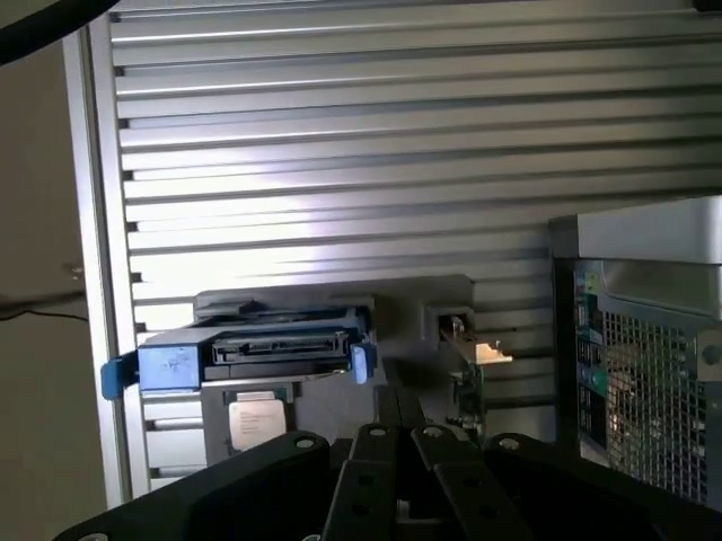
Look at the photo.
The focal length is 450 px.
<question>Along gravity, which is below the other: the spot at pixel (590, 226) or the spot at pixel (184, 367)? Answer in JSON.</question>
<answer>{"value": "spot at pixel (590, 226)"}</answer>
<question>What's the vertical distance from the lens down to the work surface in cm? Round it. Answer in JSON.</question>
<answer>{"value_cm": 35}</answer>
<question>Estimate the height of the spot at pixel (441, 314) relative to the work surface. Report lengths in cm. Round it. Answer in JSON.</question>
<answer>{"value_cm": 4}</answer>
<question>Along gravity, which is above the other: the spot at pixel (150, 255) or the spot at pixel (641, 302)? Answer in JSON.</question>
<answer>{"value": "spot at pixel (641, 302)"}</answer>
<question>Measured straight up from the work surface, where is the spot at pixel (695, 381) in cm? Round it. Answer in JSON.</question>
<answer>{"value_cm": 14}</answer>
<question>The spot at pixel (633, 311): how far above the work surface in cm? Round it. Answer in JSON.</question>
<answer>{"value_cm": 9}</answer>
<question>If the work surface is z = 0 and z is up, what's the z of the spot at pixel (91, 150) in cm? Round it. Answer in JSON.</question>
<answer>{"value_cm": 0}</answer>
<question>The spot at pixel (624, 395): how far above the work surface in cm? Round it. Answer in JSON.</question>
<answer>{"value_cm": 8}</answer>
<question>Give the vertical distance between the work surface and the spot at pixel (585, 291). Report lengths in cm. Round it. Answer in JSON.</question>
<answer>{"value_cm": 3}</answer>
